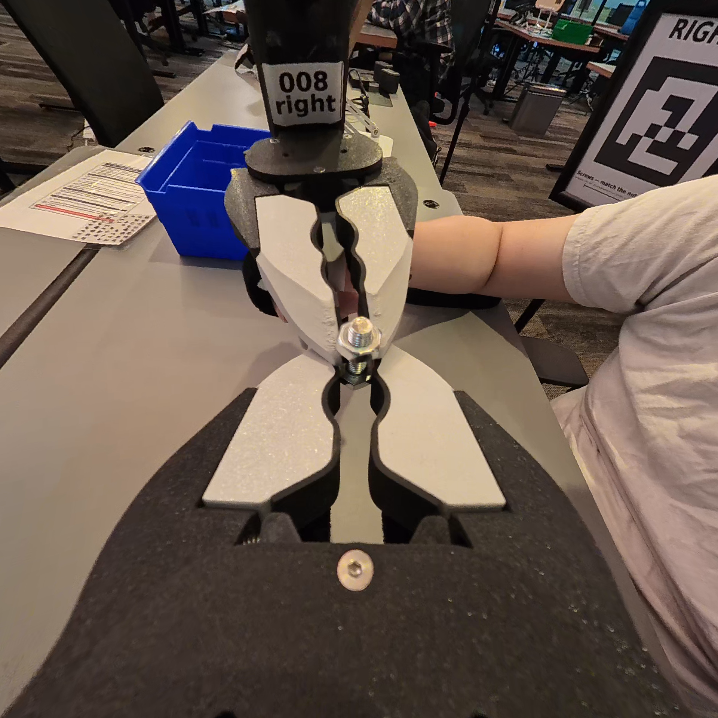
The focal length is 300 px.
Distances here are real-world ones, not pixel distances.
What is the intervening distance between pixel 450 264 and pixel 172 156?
399 millimetres

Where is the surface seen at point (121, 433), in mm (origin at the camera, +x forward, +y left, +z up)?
(271, 214, -67)

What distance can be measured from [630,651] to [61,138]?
129.37 inches

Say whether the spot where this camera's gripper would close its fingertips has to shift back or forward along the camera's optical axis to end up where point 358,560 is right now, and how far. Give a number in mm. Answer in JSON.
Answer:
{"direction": "back", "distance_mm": 93}

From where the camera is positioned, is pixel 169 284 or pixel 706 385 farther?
pixel 169 284

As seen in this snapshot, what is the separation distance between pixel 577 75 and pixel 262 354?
6.065 metres

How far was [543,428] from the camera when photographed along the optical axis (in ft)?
1.091

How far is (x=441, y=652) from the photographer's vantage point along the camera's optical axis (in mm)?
41

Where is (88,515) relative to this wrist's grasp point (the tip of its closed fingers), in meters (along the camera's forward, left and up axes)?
(0.087, 0.207, -0.128)

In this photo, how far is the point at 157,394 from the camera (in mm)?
298

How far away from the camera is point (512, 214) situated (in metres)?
2.235

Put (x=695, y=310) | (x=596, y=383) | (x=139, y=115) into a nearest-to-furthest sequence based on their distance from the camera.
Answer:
1. (x=695, y=310)
2. (x=596, y=383)
3. (x=139, y=115)

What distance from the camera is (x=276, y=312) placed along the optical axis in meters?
0.169

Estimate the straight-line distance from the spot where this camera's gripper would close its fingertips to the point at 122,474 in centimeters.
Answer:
24.6

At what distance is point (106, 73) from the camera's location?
2.835 feet

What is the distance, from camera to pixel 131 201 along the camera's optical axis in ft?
1.600

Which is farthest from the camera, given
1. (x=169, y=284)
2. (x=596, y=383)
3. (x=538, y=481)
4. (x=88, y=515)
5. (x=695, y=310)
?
(x=169, y=284)

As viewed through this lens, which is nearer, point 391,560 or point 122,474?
point 391,560

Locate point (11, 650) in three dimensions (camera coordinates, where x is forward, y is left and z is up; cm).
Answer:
(18.5, 21.4, -17.9)

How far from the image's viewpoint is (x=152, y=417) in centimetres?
28.4

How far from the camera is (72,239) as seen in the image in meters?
0.415

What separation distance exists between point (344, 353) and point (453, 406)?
0.038 m

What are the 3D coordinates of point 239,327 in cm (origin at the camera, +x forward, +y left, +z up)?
(36.3, 14.4, 3.8)

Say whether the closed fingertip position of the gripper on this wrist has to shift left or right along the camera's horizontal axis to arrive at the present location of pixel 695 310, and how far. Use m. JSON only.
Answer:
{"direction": "right", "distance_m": 0.291}

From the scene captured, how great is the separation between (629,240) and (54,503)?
0.541 meters

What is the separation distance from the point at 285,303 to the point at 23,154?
9.873 feet

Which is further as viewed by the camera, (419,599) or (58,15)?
(58,15)
